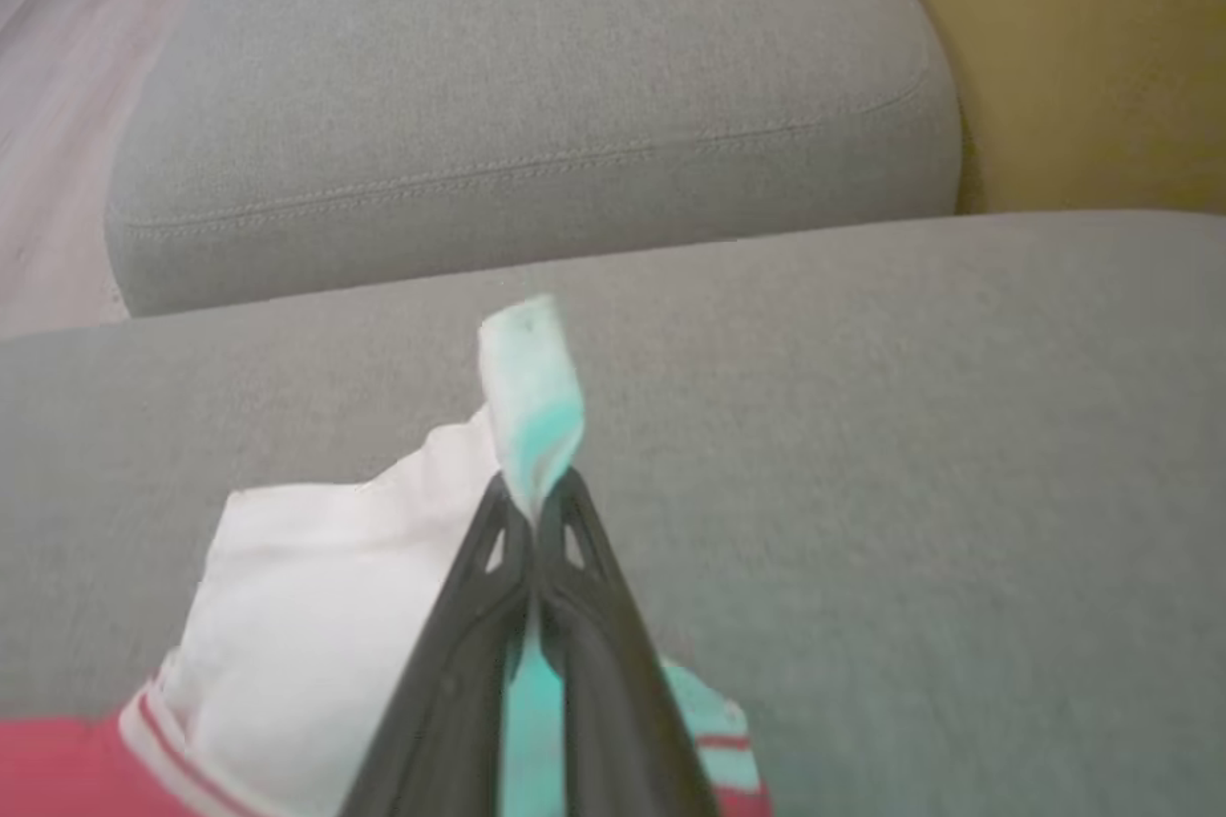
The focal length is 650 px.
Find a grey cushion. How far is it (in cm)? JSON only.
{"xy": [525, 101], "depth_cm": 38.3}
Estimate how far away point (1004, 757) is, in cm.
15.8
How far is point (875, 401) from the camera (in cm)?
21.7
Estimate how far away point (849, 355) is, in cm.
23.0
